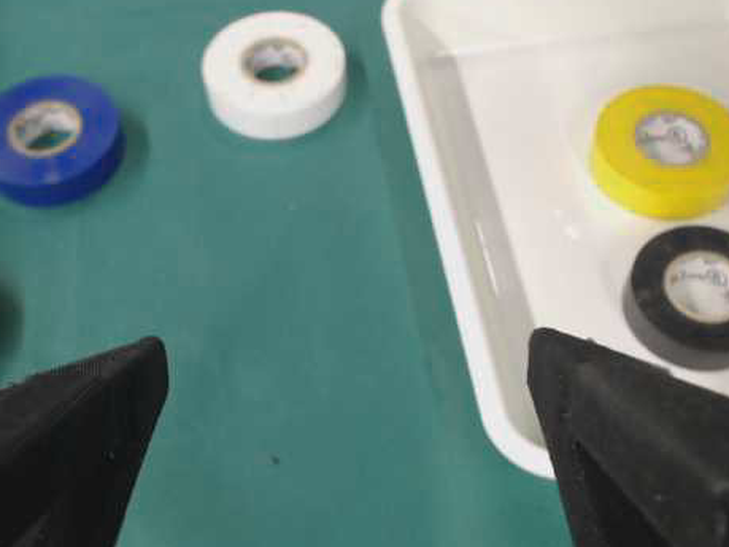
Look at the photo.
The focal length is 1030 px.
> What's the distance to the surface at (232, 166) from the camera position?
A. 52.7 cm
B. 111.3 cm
A
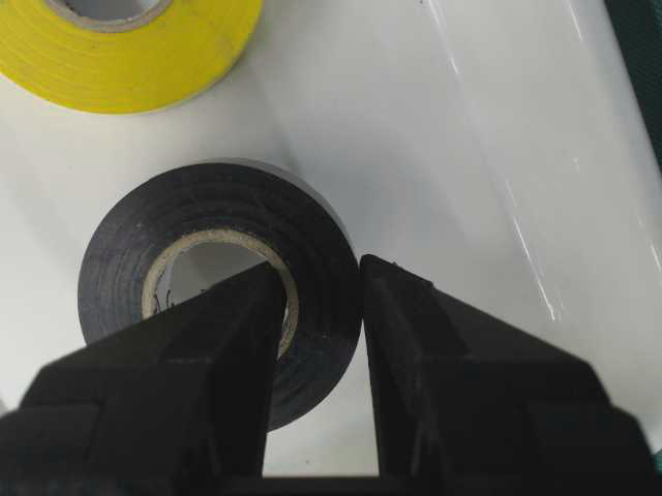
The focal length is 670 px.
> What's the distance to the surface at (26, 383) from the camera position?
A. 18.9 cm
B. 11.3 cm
A
